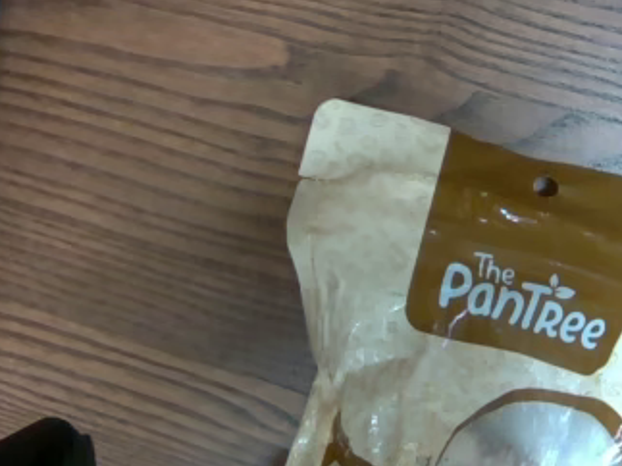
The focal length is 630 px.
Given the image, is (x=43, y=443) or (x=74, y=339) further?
(x=74, y=339)

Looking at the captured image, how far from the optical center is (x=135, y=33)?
0.23 meters

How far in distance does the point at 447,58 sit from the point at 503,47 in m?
0.02

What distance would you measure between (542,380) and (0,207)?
0.21 m

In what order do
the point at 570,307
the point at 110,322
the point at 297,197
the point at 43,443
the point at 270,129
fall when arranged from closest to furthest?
the point at 43,443
the point at 570,307
the point at 297,197
the point at 270,129
the point at 110,322

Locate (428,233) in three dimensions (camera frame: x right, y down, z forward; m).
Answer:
(0.035, 0.000, 0.184)

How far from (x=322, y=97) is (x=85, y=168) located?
0.10m

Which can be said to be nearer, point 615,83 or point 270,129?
point 615,83

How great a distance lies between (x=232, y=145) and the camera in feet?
0.76

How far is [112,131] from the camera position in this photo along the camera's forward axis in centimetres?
24.2

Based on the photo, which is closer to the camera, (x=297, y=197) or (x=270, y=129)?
(x=297, y=197)

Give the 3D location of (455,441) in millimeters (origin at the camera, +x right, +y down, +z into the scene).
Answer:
(44, 63, 184)

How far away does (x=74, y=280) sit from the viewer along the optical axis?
25.3 centimetres

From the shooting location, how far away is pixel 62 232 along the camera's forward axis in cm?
25.2

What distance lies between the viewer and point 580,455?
7.58 inches

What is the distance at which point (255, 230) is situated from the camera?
9.15 inches

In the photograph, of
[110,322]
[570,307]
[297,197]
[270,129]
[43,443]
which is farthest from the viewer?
[110,322]

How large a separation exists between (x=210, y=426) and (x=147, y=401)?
27 millimetres

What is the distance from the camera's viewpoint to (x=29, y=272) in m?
0.26

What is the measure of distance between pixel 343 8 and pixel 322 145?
51mm

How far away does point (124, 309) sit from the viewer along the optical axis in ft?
0.82

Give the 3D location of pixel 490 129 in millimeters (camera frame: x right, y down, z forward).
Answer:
(61, -35, 208)

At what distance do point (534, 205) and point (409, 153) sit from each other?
4.2 centimetres
